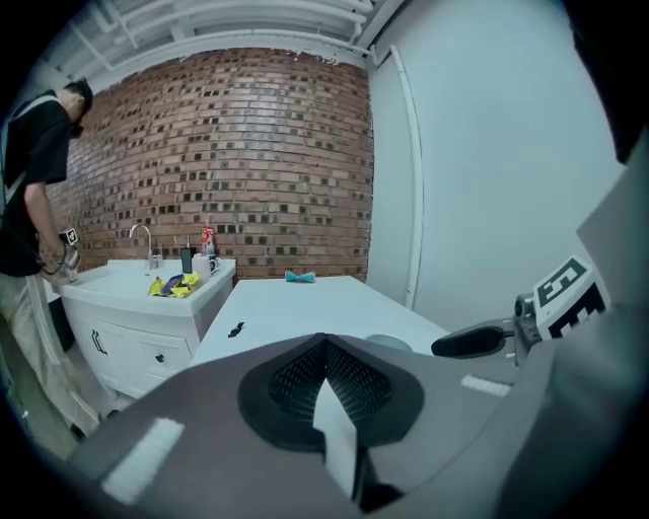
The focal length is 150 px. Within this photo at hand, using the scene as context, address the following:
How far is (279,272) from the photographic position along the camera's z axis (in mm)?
871

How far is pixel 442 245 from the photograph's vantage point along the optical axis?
52.1cm

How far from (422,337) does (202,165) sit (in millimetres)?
1210

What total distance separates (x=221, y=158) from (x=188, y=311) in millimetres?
805

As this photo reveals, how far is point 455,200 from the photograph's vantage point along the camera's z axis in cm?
45.0

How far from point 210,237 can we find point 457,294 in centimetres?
111.6

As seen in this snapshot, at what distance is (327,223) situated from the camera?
0.905 m

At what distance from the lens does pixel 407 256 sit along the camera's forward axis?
27.31 inches

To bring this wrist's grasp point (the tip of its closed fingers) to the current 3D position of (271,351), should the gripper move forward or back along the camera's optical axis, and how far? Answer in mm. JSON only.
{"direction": "back", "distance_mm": 33}

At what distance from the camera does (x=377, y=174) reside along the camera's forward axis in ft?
2.933

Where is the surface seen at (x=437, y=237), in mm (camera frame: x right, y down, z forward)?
(464, -87, 540)

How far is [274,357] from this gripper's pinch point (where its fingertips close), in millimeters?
53

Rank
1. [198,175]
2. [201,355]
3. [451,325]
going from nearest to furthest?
[201,355], [451,325], [198,175]

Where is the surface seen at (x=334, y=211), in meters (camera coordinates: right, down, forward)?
(0.060, -0.289, 0.905)

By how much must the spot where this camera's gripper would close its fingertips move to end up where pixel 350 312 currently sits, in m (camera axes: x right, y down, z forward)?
(0.072, 0.113, 0.341)

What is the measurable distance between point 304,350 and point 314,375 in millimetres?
24

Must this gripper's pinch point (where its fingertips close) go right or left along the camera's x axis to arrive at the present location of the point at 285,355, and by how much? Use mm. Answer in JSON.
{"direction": "left", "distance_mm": 29}

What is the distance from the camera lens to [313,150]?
0.803 m

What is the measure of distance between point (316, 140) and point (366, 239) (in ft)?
2.333

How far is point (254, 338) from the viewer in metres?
0.302

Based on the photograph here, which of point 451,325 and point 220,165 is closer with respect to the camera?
point 451,325

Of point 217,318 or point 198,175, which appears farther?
point 198,175

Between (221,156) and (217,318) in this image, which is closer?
(217,318)

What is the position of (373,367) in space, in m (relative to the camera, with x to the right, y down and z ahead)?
(0.023, 0.051, 0.061)

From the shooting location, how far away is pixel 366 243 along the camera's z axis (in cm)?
100.7

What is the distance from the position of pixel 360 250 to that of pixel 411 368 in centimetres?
97.3

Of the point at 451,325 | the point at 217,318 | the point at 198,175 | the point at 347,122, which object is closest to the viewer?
the point at 217,318
